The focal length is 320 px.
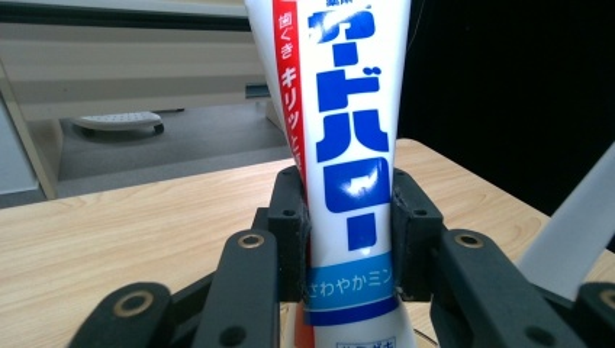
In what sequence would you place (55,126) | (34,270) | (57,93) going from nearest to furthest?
(34,270) → (57,93) → (55,126)

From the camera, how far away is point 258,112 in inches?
81.84

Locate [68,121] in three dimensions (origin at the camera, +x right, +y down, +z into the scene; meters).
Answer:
(-1.233, -0.275, 1.611)

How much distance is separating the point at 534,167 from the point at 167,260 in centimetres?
105.0

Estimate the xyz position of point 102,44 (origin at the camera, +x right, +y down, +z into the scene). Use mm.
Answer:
(-670, -425, 1018)

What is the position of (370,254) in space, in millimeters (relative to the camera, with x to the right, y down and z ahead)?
(17, 21, 84)

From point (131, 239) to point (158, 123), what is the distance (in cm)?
152.7

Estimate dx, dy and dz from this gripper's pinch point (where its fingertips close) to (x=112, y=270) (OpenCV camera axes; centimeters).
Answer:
(-17.5, 7.4, 15.0)

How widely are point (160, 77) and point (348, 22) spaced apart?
125.9 centimetres

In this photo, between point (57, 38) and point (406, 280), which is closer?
point (406, 280)

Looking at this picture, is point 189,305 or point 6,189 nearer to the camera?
point 189,305

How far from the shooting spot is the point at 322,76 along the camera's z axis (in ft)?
0.281

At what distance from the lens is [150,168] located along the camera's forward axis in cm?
138.0

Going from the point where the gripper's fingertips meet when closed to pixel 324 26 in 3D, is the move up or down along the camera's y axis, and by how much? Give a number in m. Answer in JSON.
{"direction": "up", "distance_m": 0.047}

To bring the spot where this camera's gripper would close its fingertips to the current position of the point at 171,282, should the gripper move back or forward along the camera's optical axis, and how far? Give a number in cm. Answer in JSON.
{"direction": "forward", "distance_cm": 14.6}

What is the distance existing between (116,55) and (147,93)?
0.160m

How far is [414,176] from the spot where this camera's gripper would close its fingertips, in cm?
36.8

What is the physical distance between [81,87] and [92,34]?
0.606 ft

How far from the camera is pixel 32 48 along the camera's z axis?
93.8cm

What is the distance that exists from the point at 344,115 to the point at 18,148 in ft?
4.413

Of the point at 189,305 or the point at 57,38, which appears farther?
the point at 57,38

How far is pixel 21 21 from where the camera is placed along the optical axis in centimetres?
71.4

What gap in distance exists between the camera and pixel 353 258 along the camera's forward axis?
84 millimetres

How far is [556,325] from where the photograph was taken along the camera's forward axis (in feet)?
0.161

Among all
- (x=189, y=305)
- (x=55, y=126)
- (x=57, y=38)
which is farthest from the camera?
(x=55, y=126)

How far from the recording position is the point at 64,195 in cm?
117.9

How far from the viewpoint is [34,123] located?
1106mm
